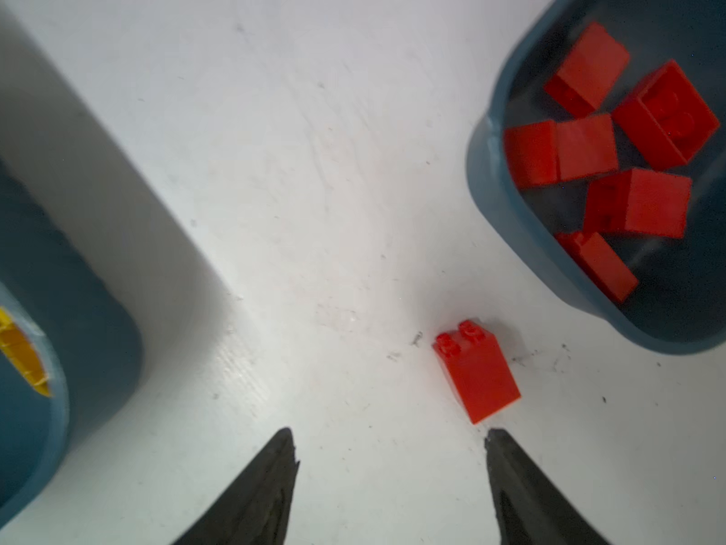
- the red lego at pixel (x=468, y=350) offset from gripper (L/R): right: 4.6 centimetres
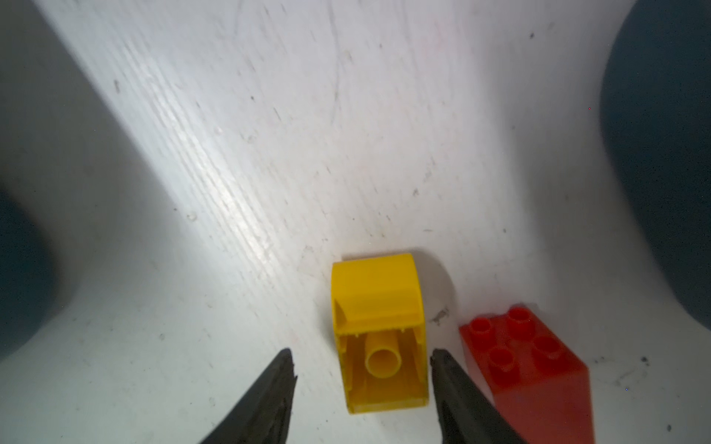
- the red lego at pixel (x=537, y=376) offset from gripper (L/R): right: 6.0 centimetres
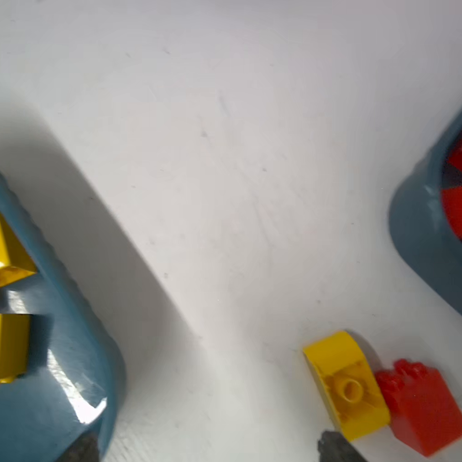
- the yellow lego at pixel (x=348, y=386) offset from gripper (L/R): right: 9.2 centimetres
